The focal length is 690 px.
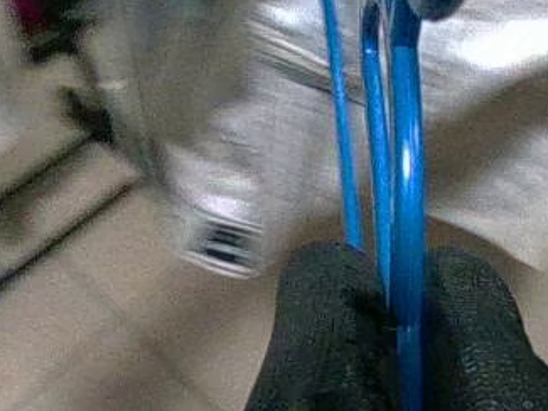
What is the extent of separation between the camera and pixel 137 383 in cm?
90.3

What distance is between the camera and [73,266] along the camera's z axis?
1036 millimetres

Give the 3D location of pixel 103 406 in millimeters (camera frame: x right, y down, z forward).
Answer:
(-216, 260, 894)

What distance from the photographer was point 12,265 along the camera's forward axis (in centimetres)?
105.0

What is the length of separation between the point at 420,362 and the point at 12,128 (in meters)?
0.96

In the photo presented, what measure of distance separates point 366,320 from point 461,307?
1.1 centimetres

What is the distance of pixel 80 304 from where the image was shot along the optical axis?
0.99 m

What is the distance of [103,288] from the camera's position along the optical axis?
1000mm

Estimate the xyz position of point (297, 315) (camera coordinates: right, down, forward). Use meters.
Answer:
(0.003, 0.012, 0.073)

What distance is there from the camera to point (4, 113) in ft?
3.05

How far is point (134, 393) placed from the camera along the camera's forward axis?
89.6 cm

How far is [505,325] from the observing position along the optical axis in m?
0.07

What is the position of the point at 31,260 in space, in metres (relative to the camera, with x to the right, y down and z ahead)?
(-0.356, 0.083, 1.050)

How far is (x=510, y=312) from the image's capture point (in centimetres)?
7.3
